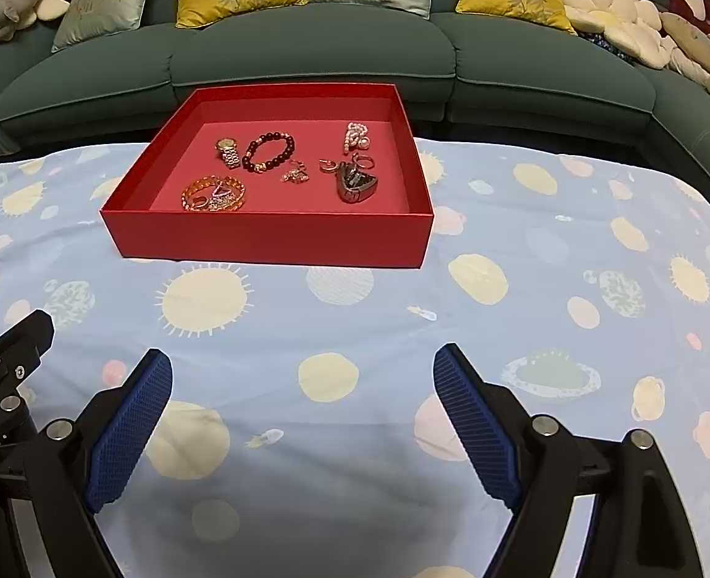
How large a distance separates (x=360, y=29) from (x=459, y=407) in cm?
93.9

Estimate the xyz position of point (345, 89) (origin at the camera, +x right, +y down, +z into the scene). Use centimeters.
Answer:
(-0.6, -22.3, 38.8)

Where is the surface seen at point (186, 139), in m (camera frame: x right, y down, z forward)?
(-0.184, -0.163, 0.365)

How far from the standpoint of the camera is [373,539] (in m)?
0.16

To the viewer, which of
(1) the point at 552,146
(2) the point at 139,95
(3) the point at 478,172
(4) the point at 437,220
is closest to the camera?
(4) the point at 437,220

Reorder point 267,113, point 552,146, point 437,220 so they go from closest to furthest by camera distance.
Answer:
point 437,220
point 267,113
point 552,146

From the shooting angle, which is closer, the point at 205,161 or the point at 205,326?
the point at 205,326

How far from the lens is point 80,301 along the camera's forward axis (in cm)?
23.7

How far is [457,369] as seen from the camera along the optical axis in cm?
10.7

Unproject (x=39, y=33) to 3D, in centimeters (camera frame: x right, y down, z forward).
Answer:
(-114.0, -92.3, 78.9)

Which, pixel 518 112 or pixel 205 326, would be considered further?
pixel 518 112

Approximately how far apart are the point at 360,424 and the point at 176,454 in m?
0.10

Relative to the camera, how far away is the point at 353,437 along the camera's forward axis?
195 millimetres

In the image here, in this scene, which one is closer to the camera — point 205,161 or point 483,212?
point 483,212

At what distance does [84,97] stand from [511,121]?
3.771 ft

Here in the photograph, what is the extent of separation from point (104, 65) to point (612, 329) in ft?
3.84

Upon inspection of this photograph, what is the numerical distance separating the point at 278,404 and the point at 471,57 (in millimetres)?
885

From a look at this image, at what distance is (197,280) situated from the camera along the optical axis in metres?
0.26

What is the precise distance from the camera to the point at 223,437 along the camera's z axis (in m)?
0.19

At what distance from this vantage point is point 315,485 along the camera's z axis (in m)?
0.18

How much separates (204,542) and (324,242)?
7.81 inches

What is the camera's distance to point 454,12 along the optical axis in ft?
3.21

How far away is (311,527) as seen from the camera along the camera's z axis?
6.39 inches
